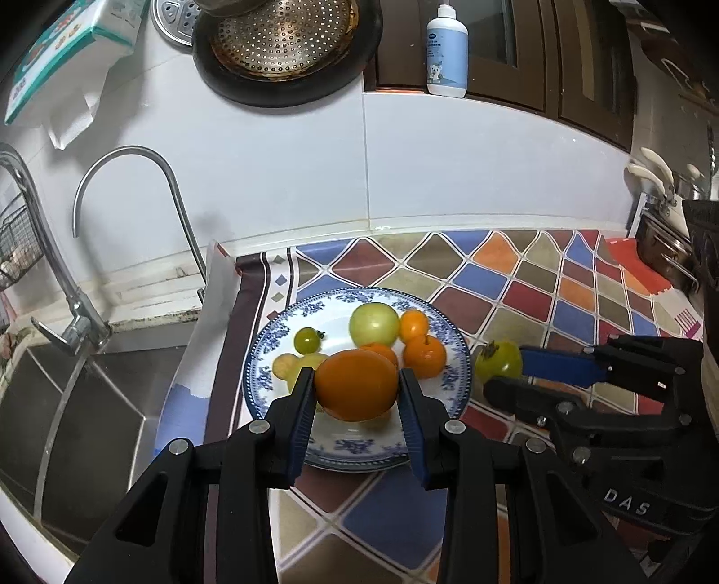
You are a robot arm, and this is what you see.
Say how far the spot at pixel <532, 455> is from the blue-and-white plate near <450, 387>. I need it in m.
That's roughly 0.176 meters.

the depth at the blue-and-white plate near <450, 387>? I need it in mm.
Estimated at 231 millimeters.

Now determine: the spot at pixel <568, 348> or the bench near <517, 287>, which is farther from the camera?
The bench near <517, 287> is deeper.

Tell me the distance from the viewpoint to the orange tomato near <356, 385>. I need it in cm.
Close to 10.5 centimeters.

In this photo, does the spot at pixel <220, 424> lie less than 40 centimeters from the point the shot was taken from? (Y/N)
Y

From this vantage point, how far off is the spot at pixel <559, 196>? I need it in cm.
That's 39.6 centimeters.

